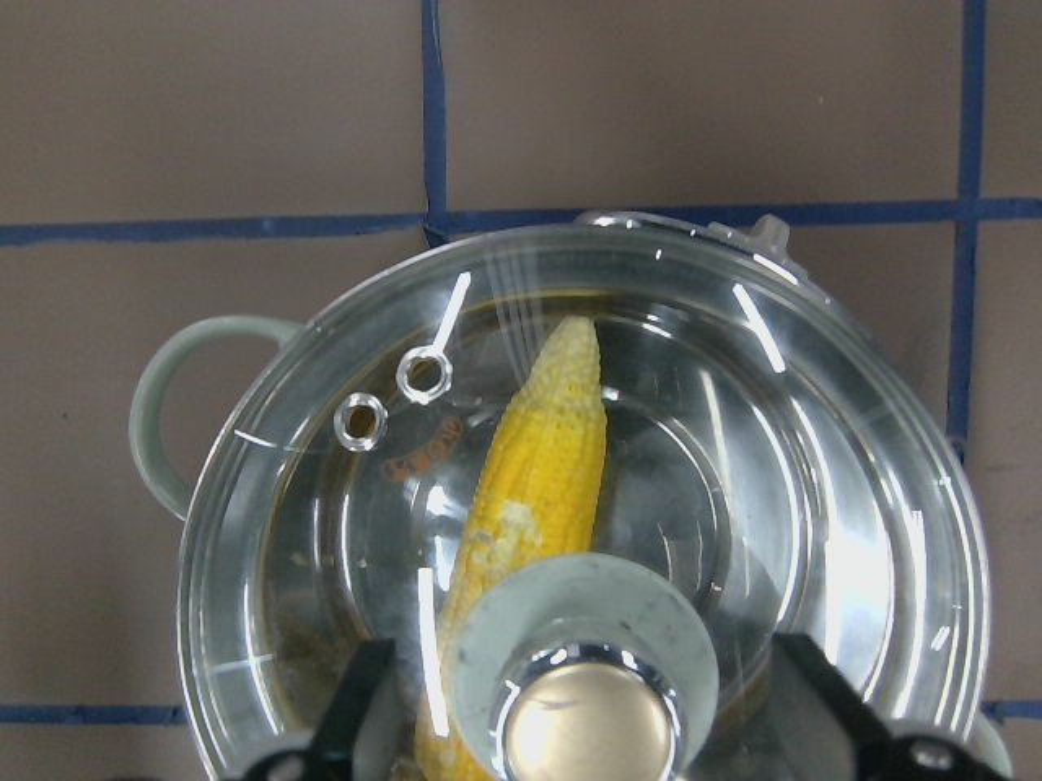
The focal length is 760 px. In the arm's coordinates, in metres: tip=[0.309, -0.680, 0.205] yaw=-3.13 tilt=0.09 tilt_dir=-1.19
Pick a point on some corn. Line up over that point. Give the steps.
Corn: at (533, 508)
Spot straight below the gripper: (578, 646)
Gap right in the picture: about -0.013 m
Gap up in the picture: about 0.014 m
Picture right, in the arm's axes = (cos(yaw), sin(yaw)) = (cos(-3.13), sin(-3.13)) = (-1.000, -0.012)
Picture up, in the arm's axes = (-sin(yaw), cos(yaw)) = (0.012, -1.000)
Move = gap right * picture right + gap up * picture up = -0.013 * (-1.000, -0.012) + 0.014 * (0.012, -1.000) = (0.013, -0.014) m
New position = tip + move = (0.309, -0.680) + (0.013, -0.014) = (0.322, -0.694) m
Length of the move = sqrt(0.013^2 + (-0.014)^2) = 0.019 m
Lined up before moving (within 0.02 m)? 0.019 < 0.02, so yes
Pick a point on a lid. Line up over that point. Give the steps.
Lid: at (779, 479)
Spot straight below the gripper: (578, 646)
Gap right in the picture: about 0.082 m
Gap up in the picture: about 0.017 m
Picture right, in the arm's axes = (cos(yaw), sin(yaw)) = (cos(-3.13), sin(-3.13)) = (-1.000, -0.012)
Picture up, in the arm's axes = (-sin(yaw), cos(yaw)) = (0.012, -1.000)
Move = gap right * picture right + gap up * picture up = 0.082 * (-1.000, -0.012) + 0.017 * (0.012, -1.000) = (-0.082, -0.018) m
New position = tip + move = (0.309, -0.680) + (-0.082, -0.018) = (0.227, -0.698) m
Length of the move = sqrt((-0.082)^2 + (-0.018)^2) = 0.084 m
Lined up before moving (within 0.02 m)? 0.084 >= 0.02, so no
